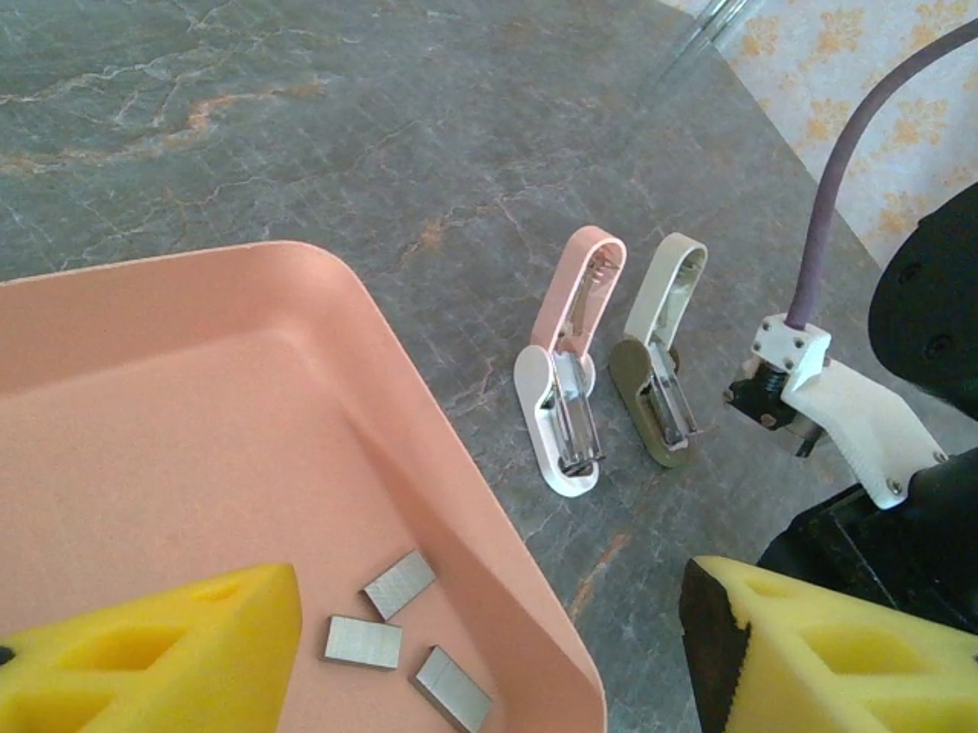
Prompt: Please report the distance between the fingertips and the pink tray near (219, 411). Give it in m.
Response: 0.139m

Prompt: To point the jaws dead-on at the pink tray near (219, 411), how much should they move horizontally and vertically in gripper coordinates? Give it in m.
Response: 0.090m left, 0.028m down

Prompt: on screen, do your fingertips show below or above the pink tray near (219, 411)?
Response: below

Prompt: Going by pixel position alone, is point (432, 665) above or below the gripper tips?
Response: below

